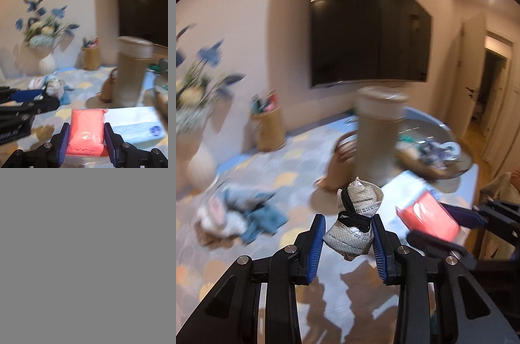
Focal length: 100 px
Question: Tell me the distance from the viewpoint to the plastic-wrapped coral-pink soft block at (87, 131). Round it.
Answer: 10 cm

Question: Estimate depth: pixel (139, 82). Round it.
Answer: 19 cm

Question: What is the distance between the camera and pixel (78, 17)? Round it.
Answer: 44 cm

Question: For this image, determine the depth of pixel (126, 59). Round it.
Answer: 17 cm

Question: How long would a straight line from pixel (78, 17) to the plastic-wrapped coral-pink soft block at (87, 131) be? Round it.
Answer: 52 cm

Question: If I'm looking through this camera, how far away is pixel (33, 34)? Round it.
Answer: 41 cm

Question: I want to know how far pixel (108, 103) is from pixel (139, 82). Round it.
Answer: 14 cm

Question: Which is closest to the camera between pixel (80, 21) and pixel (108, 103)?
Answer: pixel (108, 103)

